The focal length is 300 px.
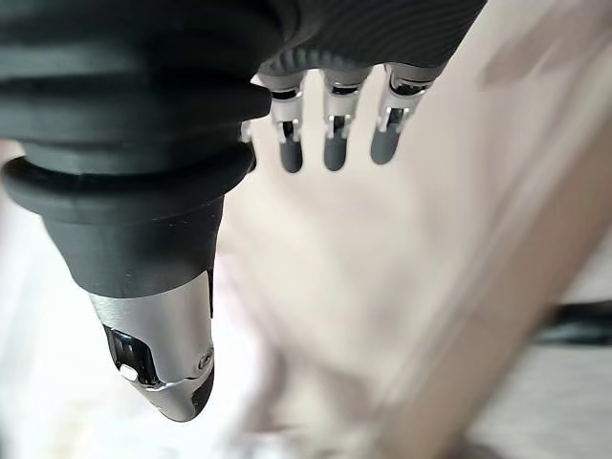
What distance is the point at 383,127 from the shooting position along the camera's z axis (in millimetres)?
145

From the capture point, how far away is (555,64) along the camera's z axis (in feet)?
0.902

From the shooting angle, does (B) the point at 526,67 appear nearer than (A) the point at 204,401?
No

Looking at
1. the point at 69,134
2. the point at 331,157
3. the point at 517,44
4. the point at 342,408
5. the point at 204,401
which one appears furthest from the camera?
the point at 342,408

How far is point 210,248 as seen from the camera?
0.243 ft

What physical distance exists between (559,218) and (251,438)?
0.428 metres

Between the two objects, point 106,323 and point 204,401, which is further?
point 204,401

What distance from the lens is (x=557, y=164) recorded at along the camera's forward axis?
0.349 meters

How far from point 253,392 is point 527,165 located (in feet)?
1.279

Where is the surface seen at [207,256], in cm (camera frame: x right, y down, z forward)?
(-2.1, 0.3, 7.4)

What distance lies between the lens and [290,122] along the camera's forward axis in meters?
0.139

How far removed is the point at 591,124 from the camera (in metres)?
0.337

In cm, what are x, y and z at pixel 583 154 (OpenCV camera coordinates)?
(33.1, -10.3, 34.1)

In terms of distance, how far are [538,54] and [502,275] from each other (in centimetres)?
23.5

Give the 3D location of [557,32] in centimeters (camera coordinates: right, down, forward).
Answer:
(23.6, -18.9, 26.3)

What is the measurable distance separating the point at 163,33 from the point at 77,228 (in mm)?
35

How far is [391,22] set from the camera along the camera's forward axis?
0.070 m

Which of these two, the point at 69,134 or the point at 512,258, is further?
the point at 512,258

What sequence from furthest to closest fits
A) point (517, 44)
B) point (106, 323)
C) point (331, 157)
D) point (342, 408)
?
point (342, 408) → point (517, 44) → point (331, 157) → point (106, 323)

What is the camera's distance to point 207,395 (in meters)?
0.102

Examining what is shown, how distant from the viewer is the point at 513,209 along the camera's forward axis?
362 millimetres

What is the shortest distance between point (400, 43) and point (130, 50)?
67 mm

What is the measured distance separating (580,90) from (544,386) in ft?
1.519
